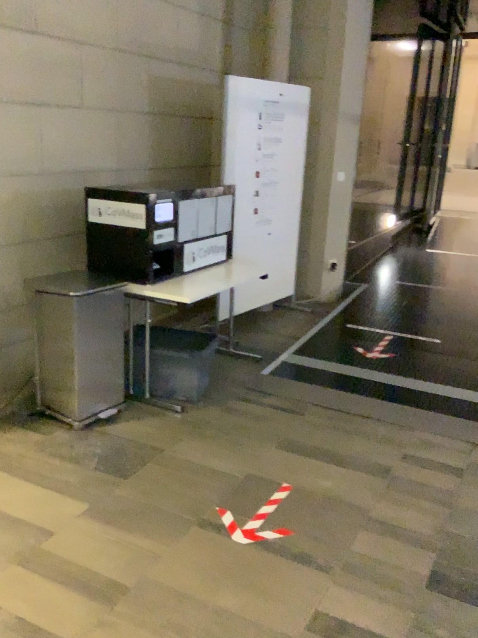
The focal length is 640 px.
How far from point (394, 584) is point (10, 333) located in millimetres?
2603

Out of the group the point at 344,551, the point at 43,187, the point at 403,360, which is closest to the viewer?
the point at 344,551

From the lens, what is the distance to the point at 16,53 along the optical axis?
11.6 feet

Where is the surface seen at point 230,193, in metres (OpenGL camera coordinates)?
(-0.06, 0.89, -4.53)

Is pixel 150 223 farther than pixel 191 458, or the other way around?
pixel 150 223

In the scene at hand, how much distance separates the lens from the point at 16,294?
3.84 meters

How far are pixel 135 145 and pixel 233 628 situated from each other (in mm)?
3605

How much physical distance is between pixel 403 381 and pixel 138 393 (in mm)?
1736

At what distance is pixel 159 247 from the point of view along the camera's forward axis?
380 centimetres

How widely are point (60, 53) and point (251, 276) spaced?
6.72 feet

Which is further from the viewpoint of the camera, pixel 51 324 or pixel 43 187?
pixel 43 187

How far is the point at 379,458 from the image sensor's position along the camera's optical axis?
3.25 meters

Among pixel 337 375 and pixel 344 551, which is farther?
pixel 337 375

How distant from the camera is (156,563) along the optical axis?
7.77 ft

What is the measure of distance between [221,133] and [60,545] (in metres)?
3.39

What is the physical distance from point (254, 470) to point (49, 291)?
4.63 ft

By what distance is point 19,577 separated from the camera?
7.34 ft

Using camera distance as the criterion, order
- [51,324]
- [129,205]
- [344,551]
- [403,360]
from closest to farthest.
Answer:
1. [344,551]
2. [51,324]
3. [129,205]
4. [403,360]

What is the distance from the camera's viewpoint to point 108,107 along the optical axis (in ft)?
14.4

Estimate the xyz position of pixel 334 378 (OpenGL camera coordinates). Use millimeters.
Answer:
(631, -390, -4211)

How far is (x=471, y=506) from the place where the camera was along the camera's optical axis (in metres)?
2.88

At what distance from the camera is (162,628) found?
2054 millimetres

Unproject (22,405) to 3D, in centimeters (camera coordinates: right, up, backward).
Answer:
(-130, -51, -377)
